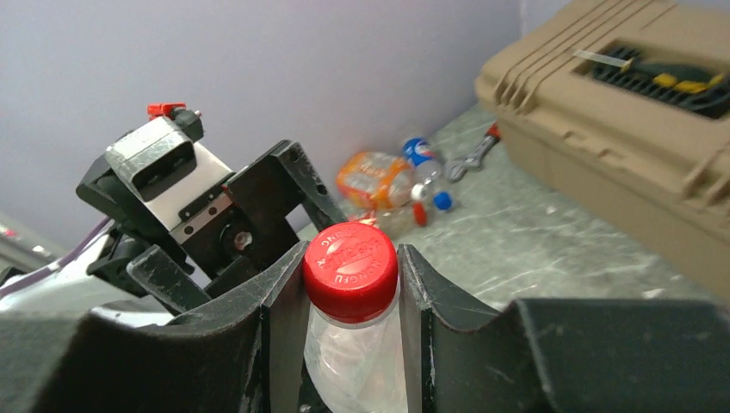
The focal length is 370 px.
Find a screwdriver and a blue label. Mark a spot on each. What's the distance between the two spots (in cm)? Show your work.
Screwdriver: pixel (683, 77), depth ≈ 38.0 cm
Blue label: pixel (417, 150), depth ≈ 72.6 cm
Offset across the image ≈ 23.4 cm
Depth offset = 72.6 - 38.0 = 34.6 cm
Total distance = √(offset across the image² + depth offset²) = √(23.4² + 34.6²) = 41.8 cm
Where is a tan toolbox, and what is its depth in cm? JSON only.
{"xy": [621, 142], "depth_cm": 39.2}
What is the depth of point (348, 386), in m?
0.156
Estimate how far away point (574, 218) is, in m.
0.568
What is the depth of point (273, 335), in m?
0.085
